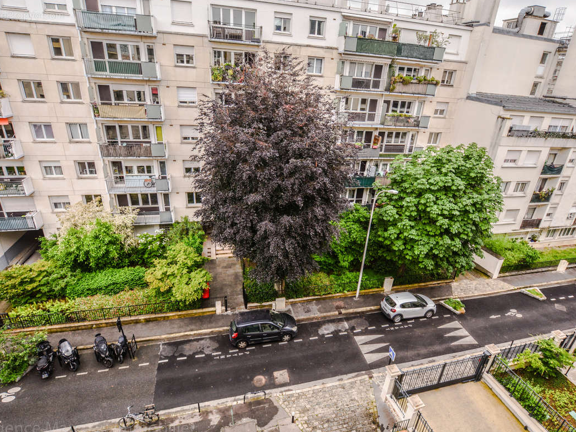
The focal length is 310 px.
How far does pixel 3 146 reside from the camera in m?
21.3

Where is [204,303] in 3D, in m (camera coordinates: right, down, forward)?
(-5.24, 5.57, 19.68)

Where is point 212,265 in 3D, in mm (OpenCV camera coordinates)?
(-5814, 3857, 24056)

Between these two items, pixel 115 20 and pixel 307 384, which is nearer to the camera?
pixel 307 384

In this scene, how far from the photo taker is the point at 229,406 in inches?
546

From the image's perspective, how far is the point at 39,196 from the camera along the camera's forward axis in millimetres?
23716

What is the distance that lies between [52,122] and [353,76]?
895 inches

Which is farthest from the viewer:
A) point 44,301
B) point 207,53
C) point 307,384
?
point 207,53

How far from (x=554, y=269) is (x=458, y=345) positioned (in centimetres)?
1618

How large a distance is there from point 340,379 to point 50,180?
24.4 m

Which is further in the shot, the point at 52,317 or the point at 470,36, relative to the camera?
the point at 470,36

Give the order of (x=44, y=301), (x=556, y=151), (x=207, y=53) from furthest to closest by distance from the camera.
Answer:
1. (x=556, y=151)
2. (x=207, y=53)
3. (x=44, y=301)

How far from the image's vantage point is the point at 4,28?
19715mm

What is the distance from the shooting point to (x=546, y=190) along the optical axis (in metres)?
27.4

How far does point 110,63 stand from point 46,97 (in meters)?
5.13

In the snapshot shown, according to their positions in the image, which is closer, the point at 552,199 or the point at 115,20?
the point at 115,20

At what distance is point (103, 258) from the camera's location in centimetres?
2063

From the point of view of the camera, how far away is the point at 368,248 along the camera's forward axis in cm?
2240

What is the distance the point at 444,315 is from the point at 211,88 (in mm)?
23217

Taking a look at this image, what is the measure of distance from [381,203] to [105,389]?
19893mm

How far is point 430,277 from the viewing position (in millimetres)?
23562

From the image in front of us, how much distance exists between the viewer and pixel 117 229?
71.7ft

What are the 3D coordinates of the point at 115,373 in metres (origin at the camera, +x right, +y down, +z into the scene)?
(-8.39, 7.70, 15.38)
